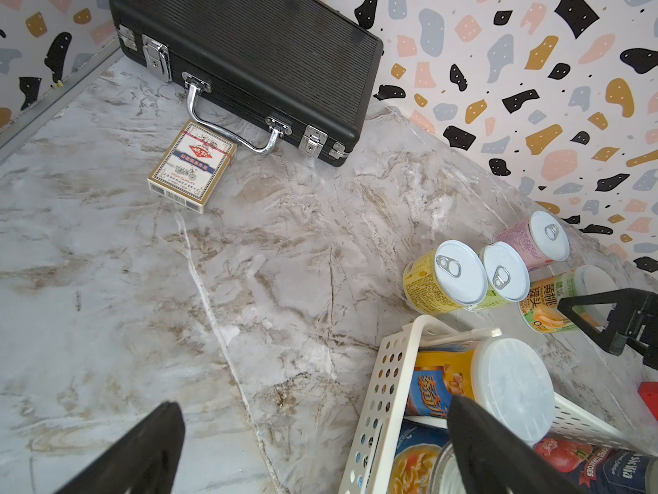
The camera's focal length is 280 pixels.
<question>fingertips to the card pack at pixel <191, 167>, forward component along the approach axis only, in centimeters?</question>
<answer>Approximately 24.5cm.</answer>
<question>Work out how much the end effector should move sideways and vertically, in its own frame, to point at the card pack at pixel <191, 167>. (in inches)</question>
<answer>Shift 5.3in left and 1.3in up.</answer>
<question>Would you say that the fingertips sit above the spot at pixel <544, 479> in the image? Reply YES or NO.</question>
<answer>YES.</answer>
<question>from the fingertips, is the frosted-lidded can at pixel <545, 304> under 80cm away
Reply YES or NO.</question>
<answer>YES</answer>
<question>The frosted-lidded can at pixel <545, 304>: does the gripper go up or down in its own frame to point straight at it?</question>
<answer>You'd move down.</answer>
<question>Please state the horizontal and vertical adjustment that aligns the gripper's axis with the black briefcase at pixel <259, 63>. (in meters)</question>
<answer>The gripper should go 0.066m left and 0.130m up.</answer>
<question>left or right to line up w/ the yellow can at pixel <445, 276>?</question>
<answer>Right, no doubt.</answer>
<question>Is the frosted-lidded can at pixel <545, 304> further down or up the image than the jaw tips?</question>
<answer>In the image, the frosted-lidded can at pixel <545, 304> appears further up.</answer>
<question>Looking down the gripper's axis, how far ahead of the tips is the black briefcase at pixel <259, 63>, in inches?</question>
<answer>12.6in more.</answer>
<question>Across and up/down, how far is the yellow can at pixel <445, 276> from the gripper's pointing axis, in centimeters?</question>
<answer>Move the gripper 14.6cm right and 7.2cm down.</answer>
